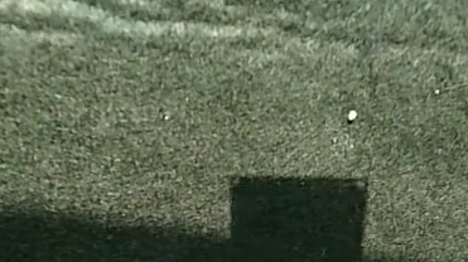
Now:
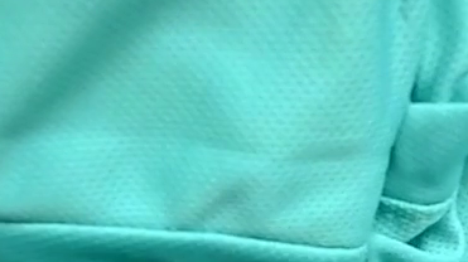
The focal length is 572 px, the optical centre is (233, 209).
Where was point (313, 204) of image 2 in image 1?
out of view
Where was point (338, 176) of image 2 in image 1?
out of view
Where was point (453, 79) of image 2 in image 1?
out of view
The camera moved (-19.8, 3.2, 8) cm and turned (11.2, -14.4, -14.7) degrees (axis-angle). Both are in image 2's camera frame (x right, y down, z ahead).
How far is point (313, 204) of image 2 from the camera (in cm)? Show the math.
Match in image 1: out of view, so can't triangulate
Depth ≈ 11.7 cm
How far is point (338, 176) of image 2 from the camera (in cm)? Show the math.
Match in image 1: out of view, so can't triangulate
Depth ≈ 11.7 cm
